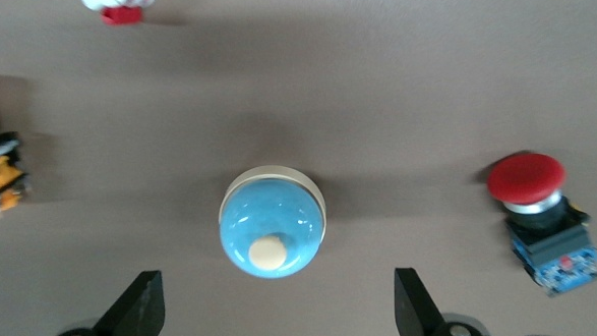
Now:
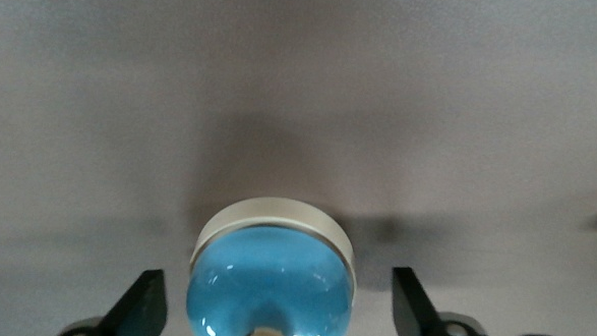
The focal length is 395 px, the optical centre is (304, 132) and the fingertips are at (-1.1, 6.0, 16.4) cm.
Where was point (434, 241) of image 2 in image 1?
[374, 193]
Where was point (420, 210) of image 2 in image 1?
[364, 172]
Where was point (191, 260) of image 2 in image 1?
[222, 204]
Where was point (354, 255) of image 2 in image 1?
[323, 200]
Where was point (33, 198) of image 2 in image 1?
[122, 169]
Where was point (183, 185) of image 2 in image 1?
[217, 158]
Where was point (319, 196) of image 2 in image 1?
[302, 164]
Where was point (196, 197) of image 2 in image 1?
[225, 166]
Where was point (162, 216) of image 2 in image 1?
[203, 179]
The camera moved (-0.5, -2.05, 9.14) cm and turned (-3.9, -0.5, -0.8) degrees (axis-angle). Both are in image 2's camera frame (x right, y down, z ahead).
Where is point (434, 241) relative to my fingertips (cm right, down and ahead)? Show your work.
Same point in image 1: (374, 193)
Lens distortion: small
Without the rotation = (374, 193) rotated by (3.9, 0.5, 0.8) degrees = (376, 167)
Disparity in y = 167 − 241 = -74 px
Pixels from centre = 167 − 132 = 35 px
Depth = (focal length × move down − pixels from centre × move ahead) / disparity = (395 × (-2.05) − 35 × 9.14) / (-74) = (-809.75 − 319.9) / (-74) = -1129.65 / (-74) = 15.3 cm
Right of the camera = (x − centre x) × depth / focal length = (434 − 304) × 15.3 / 395 = 5.0 cm
Down from the camera = (y − centre y) × depth / focal length = (241 − 132) × 15.3 / 395 = 4.2 cm
From the fingertips = (right, down, depth) − fingertips = (5.0, 4.2, 15.3) − (-1.1, 6.0, 16.4) = (6.1, -1.8, -1.1) cm
If I closed now, would that point be between the fingertips? no
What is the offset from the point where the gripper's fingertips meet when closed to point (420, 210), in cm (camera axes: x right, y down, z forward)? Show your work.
Same point in image 1: (364, 172)
Lens distortion: small
Without the rotation = (364, 172) rotated by (3.9, 0.5, 0.8) degrees = (367, 146)
Disparity in y = 146 − 210 = -64 px
Pixels from centre = 146 − 132 = 14 px
Depth = (focal length × move down − pixels from centre × move ahead) / disparity = (395 × (-2.05) − 14 × 9.14) / (-64) = (-809.75 − 127.96) / (-64) = -937.71 / (-64) = 14.7 cm
Right of the camera = (x − centre x) × depth / focal length = (420 − 304) × 14.7 / 395 = 4.3 cm
Down from the camera = (y − centre y) × depth / focal length = (210 − 132) × 14.7 / 395 = 2.9 cm
From the fingertips = (right, down, depth) − fingertips = (4.3, 2.9, 14.7) − (-1.1, 6.0, 16.4) = (5.4, -3.1, -1.7) cm
If I closed now, would that point be between the fingertips? no
